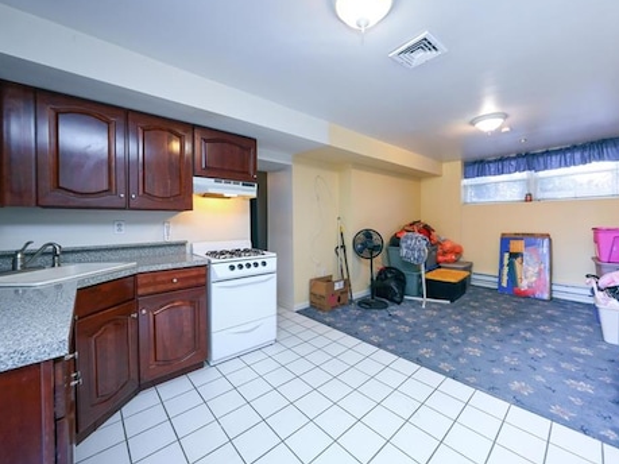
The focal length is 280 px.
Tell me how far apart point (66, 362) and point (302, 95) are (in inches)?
86.4

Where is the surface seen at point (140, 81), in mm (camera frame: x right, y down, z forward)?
(-1058, -970, 1868)

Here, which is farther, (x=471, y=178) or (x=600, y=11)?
(x=471, y=178)

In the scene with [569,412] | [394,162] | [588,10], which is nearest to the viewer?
[588,10]

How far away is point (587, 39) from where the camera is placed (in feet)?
4.83

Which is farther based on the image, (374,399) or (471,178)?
(471,178)

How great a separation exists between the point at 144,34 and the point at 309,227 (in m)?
2.58

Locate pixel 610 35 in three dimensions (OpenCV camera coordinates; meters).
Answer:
(1.77, -1.15, 1.42)

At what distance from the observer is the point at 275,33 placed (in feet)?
5.22

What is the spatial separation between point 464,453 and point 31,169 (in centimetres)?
295

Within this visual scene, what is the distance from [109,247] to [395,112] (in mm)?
2742

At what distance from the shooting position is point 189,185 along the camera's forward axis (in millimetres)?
2422

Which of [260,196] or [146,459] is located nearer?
[146,459]

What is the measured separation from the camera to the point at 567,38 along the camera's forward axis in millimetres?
1477

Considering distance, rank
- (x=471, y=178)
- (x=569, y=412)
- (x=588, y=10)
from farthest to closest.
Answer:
(x=471, y=178)
(x=569, y=412)
(x=588, y=10)

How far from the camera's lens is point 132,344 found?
1.99m

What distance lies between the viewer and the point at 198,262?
2278mm

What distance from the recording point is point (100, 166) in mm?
2059

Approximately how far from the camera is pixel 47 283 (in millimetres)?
1566

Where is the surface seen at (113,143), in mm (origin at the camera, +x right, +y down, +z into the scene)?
(-1367, -637, 2108)

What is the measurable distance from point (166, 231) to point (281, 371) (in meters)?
1.60

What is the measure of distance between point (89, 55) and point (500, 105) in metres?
3.13

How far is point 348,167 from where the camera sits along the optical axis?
3918 millimetres
